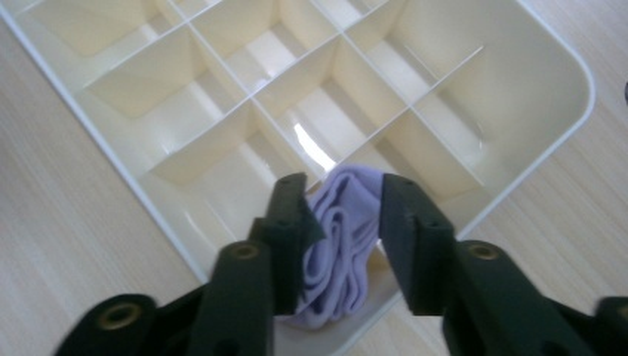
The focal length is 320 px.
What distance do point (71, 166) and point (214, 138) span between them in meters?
0.10

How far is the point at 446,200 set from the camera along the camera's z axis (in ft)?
0.65

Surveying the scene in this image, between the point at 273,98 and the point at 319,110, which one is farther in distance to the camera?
the point at 319,110

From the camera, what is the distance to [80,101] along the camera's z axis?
16.2cm

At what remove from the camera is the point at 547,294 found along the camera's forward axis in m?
0.20

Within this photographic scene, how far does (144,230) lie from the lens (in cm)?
19.9

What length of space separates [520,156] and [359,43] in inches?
4.66

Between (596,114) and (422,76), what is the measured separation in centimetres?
12.8

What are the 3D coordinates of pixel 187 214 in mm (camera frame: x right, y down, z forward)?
(-77, 22, 199)

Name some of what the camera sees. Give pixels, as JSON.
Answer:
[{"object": "lilac cloth", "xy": [336, 245]}]

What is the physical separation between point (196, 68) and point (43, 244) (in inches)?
5.62

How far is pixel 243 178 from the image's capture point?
0.678 feet

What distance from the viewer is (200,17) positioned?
0.592ft

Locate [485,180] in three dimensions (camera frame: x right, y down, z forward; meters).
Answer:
(0.111, 0.001, 0.205)

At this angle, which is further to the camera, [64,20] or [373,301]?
[64,20]

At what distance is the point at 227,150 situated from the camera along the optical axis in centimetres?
20.2

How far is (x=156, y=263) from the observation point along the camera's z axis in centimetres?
19.5

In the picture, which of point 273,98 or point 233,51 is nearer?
point 273,98
